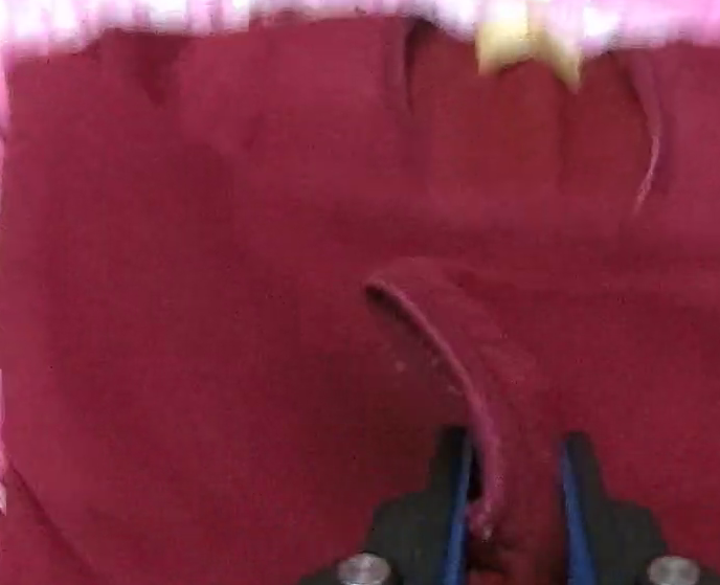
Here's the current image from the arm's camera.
Q: If I'm looking through this camera, how far away is point x=261, y=160 (centimeters)? Roughly is fine.
A: Maybe 19cm.
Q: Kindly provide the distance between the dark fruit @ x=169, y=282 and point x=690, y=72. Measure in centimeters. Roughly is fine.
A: I don't see the dark fruit anywhere in the frame.
Q: If you measured straight from point x=361, y=437 to point x=102, y=172 with a ruler, what would you get (centimeters)? Roughly is fine.
A: 11cm or so.
Q: Where in the image can you see the maroon garment?
A: x=514, y=221
